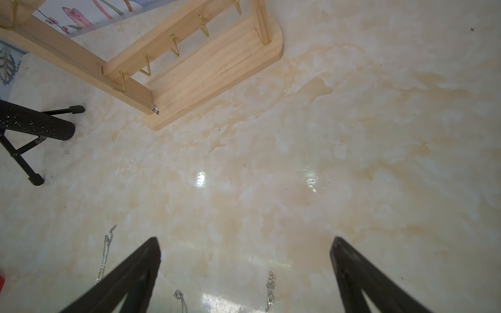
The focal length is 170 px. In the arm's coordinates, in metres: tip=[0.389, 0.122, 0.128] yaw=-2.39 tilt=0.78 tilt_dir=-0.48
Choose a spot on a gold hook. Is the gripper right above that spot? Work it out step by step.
Gold hook: at (147, 55)
Where the gripper would land: (277, 223)
Gap right in the picture ≈ -0.136 m
Gap up in the picture ≈ 0.179 m
Picture right, in the arm's axes = (cos(yaw), sin(yaw)) = (cos(-2.39), sin(-2.39)) = (-0.731, -0.683)
Picture up, in the arm's axes = (-sin(yaw), cos(yaw)) = (0.683, -0.731)
Move = gap right × picture right + gap up × picture up = -0.136 × (-0.731, -0.683) + 0.179 × (0.683, -0.731) = (0.222, -0.038) m
Target = tip + move = (0.389, 0.122) + (0.222, -0.038) = (0.611, 0.084) m
Distance to move = √(0.222² + (-0.038)²) = 0.225 m
Lined up (within 0.02 m)? 0.225 ≥ 0.02, so no
